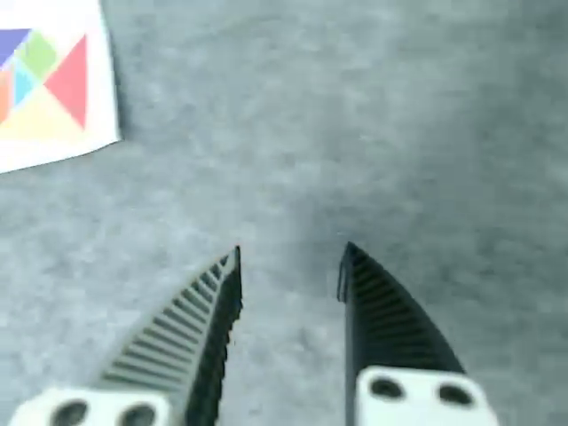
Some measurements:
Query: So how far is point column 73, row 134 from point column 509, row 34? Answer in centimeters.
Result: roughly 16.2 centimetres
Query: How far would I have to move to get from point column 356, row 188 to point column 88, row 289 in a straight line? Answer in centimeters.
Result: roughly 11.7 centimetres
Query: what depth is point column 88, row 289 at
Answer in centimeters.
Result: roughly 16.8 centimetres
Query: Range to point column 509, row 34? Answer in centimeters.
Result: roughly 13.8 centimetres
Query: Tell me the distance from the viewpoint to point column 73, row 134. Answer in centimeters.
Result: roughly 15.7 centimetres
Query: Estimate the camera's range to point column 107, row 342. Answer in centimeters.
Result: roughly 16.8 centimetres
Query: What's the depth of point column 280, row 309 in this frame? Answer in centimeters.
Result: roughly 16.2 centimetres
